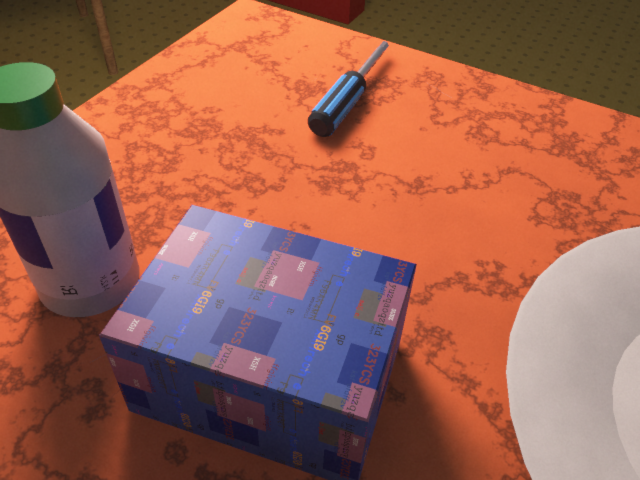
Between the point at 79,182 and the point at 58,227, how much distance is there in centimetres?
2.4

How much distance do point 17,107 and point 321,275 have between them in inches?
5.45

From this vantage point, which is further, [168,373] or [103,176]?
[103,176]

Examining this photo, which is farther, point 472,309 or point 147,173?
point 147,173

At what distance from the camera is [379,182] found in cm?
40.2

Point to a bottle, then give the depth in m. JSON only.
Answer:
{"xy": [61, 198], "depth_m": 0.266}

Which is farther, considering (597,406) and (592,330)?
(592,330)

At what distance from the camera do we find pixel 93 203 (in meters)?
0.280

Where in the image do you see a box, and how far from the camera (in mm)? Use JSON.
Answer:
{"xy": [263, 340], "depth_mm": 242}

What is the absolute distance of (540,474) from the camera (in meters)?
0.252

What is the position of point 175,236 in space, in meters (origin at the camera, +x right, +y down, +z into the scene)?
(-0.065, -0.002, 0.279)

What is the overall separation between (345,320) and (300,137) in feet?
0.692

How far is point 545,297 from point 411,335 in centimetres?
7.1

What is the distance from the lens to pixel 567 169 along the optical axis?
16.38 inches

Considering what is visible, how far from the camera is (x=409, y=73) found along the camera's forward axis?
1.617 ft

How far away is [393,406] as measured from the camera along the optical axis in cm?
29.2

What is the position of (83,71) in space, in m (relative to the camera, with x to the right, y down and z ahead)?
(-0.684, -0.487, 1.800)

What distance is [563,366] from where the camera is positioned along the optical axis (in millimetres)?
296

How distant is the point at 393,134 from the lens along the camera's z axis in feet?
1.435
